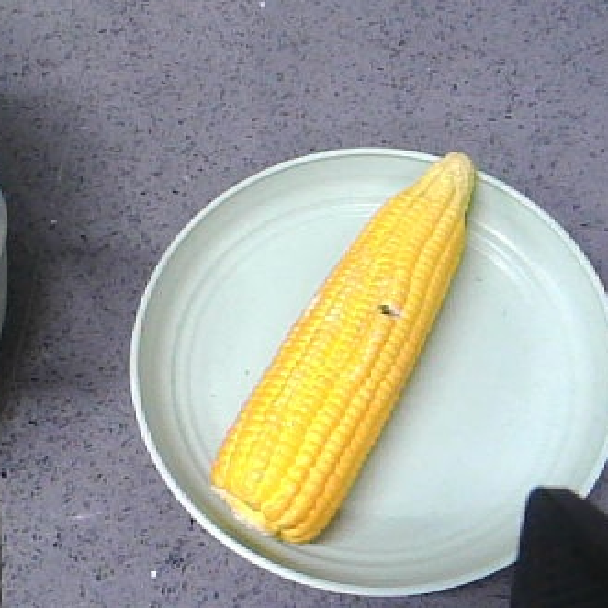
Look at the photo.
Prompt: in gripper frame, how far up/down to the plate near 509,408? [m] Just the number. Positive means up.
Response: -0.094

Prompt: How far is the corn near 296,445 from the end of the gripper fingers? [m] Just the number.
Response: 0.207

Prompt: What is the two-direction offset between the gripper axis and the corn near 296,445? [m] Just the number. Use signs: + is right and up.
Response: [0.013, -0.087]

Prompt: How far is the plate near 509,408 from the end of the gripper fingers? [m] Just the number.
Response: 0.268

